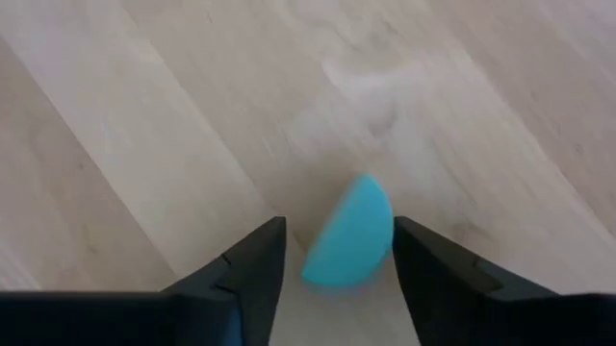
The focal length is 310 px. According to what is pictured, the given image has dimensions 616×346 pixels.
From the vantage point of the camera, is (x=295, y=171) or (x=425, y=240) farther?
(x=295, y=171)

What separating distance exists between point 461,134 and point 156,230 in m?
0.124

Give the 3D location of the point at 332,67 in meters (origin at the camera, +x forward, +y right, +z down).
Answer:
(0.120, 0.009, -0.041)

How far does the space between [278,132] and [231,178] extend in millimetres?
26

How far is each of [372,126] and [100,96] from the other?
0.109 meters

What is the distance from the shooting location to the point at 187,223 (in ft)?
0.401

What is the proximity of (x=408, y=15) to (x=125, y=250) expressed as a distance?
144 mm

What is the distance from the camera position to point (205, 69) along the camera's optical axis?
12.2 cm

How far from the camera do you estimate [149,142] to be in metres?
0.123

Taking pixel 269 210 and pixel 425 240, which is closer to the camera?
pixel 425 240

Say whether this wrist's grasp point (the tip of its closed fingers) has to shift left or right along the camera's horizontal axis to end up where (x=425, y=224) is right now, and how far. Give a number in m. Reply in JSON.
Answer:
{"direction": "right", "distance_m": 0.034}

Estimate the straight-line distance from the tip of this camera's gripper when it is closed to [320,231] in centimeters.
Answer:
1.3

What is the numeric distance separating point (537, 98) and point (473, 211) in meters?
0.049

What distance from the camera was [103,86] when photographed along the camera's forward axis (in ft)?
0.408

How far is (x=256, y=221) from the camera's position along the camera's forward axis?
121 mm

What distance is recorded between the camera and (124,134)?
0.124 metres

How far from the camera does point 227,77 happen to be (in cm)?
12.2

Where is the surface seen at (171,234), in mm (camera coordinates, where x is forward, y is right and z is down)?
(123, -54, 23)

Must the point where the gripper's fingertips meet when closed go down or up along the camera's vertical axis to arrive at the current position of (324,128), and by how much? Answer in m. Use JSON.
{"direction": "up", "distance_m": 0.037}

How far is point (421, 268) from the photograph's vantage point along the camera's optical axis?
82 millimetres

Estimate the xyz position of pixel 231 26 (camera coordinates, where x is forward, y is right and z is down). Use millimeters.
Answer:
(122, -30, -59)

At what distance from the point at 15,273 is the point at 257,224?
0.334 feet

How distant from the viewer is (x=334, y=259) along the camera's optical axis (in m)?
0.101

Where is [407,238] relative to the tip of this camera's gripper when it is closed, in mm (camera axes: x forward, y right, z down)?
(-20, 18, 0)
